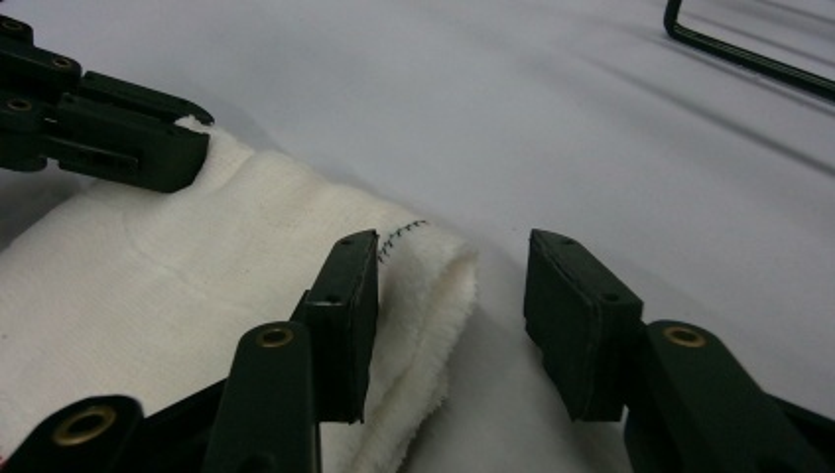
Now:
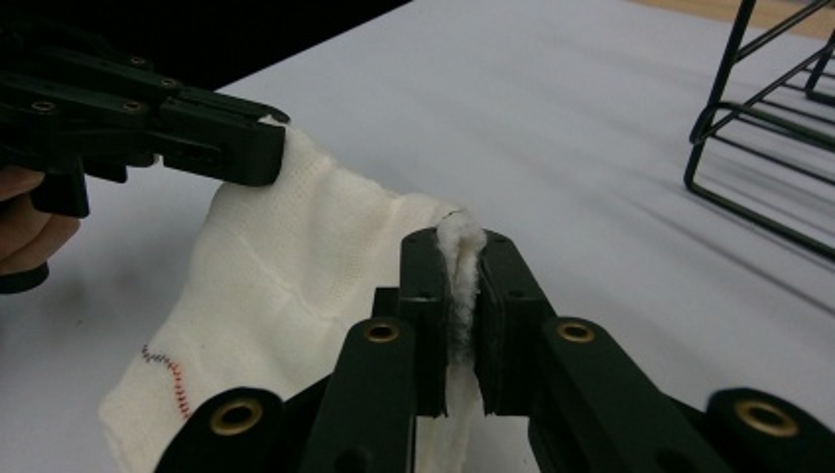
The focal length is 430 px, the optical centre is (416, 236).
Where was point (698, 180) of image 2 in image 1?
[682, 21]
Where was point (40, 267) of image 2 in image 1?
out of view
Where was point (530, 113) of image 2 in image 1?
out of view
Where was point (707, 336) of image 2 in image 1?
[693, 235]
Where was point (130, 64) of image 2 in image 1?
moved
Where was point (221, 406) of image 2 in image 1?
on the gripper
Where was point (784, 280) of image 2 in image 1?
[800, 147]
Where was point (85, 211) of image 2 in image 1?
out of view
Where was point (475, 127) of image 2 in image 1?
out of view
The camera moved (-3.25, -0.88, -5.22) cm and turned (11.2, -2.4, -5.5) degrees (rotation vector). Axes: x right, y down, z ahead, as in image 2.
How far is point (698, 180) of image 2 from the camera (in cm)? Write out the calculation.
Same point in image 1: (682, 21)
Lens distortion: small
Without the rotation = (682, 21) rotated by (-11.2, 2.4, 5.5) degrees = (703, 139)
Shift in y = 139 − 180 = -41 px
Pixels from centre = 139 − 236 = -97 px
Depth = (focal length × move down − pixels from centre × move ahead) ÷ shift = (430 × (-0.88) − (-97) × (-5.22)) ÷ (-41) = (-378.4 − 506.34) ÷ (-41) = -884.74 ÷ (-41) = 21.6 cm
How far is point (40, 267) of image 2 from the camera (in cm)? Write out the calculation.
Same point in image 1: out of view, so can't triangulate
Estimated depth ≈ 19.0 cm
